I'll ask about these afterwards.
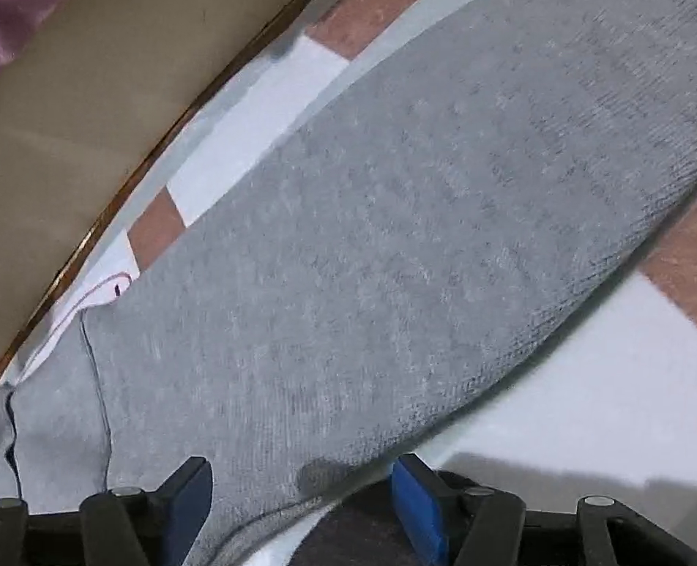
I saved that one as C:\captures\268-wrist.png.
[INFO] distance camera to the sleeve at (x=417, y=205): 20.6 cm.
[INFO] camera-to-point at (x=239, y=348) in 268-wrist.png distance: 22.8 cm.
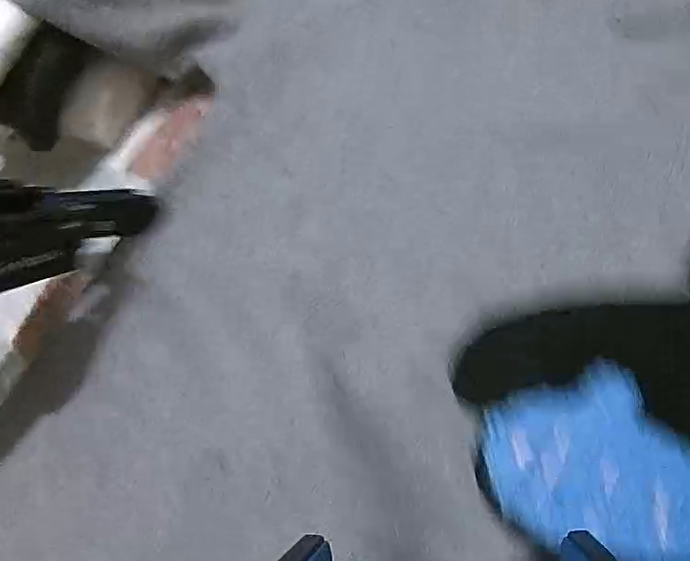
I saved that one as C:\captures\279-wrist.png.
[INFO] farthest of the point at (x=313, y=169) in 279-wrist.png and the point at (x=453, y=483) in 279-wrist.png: The point at (x=313, y=169) in 279-wrist.png.
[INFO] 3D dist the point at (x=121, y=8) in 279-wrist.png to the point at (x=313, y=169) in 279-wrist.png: 19.8 cm.
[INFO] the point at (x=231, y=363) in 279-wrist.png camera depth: 27.0 cm.
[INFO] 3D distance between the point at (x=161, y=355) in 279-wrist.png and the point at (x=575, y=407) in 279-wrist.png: 18.2 cm.
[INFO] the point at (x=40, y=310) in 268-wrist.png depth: 39.2 cm.
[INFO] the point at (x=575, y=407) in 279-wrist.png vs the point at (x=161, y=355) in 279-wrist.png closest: The point at (x=575, y=407) in 279-wrist.png.
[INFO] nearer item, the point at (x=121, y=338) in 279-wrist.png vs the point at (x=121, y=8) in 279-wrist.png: The point at (x=121, y=338) in 279-wrist.png.
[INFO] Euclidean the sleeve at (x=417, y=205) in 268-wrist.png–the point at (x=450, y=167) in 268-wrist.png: 2.0 cm.
